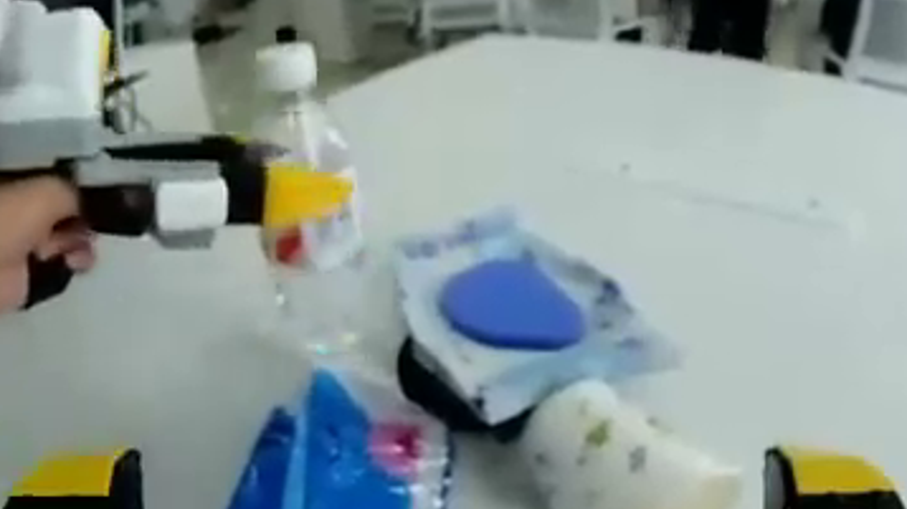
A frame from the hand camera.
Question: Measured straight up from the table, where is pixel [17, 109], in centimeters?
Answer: about 20.2 cm

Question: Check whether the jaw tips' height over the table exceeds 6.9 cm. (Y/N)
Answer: Y

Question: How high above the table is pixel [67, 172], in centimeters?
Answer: about 16.9 cm

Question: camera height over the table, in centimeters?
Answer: about 22.6 cm

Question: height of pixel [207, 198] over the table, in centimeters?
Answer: about 14.2 cm

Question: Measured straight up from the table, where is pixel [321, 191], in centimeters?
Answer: about 12.3 cm

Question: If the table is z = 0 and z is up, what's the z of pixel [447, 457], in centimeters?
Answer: about 0.0 cm

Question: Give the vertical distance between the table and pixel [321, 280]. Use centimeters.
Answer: about 7.0 cm

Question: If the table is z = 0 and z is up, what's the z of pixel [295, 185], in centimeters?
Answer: about 13.1 cm

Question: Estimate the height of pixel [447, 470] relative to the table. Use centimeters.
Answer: about 0.0 cm

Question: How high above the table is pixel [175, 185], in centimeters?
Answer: about 15.2 cm

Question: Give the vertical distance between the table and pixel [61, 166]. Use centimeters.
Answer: about 17.2 cm

